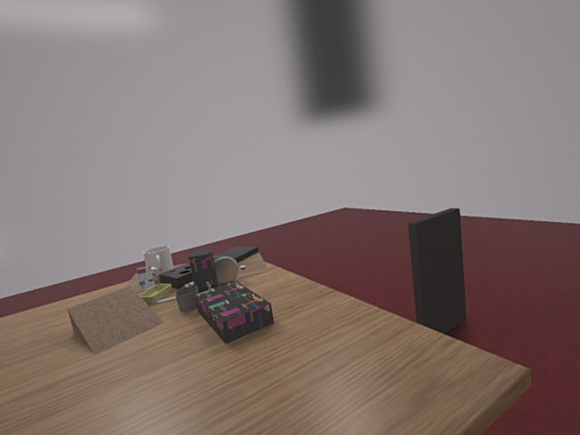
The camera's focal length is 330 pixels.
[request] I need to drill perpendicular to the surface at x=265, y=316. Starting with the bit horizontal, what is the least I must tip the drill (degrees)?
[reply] approximately 0°
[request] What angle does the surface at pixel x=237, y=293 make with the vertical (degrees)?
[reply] approximately 90°
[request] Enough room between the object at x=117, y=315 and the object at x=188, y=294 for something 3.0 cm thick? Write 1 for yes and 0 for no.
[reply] 1
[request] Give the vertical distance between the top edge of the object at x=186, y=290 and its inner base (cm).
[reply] approximately 4.0 cm
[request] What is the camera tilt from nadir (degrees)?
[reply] approximately 80°
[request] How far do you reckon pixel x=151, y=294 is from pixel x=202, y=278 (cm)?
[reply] approximately 21.2 cm
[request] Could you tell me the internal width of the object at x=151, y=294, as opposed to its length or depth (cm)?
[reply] approximately 5.4 cm
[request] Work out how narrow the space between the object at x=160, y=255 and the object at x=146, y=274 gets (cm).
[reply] approximately 7.4 cm
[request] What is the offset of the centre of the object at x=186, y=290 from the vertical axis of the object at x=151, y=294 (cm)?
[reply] approximately 17.8 cm
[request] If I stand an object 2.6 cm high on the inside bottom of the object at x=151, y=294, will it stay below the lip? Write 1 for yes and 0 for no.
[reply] 0
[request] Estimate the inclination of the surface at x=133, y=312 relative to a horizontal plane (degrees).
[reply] approximately 17°
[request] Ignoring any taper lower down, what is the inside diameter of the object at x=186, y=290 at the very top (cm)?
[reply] approximately 5.6 cm
